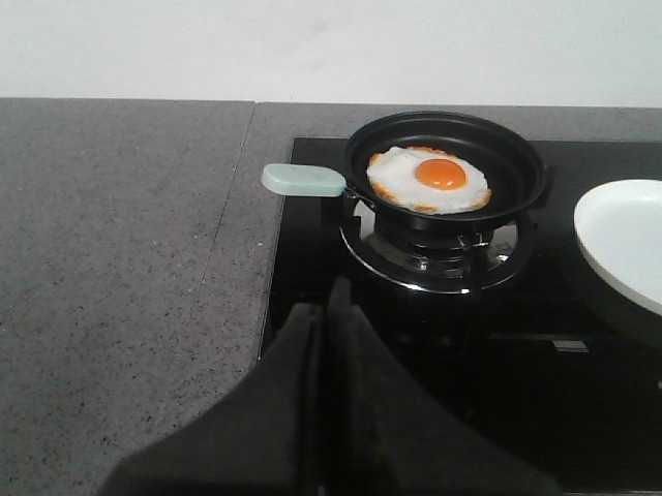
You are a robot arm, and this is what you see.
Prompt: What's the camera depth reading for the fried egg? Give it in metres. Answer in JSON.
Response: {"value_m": 0.422}

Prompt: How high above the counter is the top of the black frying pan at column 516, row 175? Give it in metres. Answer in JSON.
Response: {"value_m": 0.121}

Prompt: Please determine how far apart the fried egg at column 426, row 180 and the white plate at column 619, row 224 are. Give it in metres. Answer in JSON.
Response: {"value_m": 0.207}

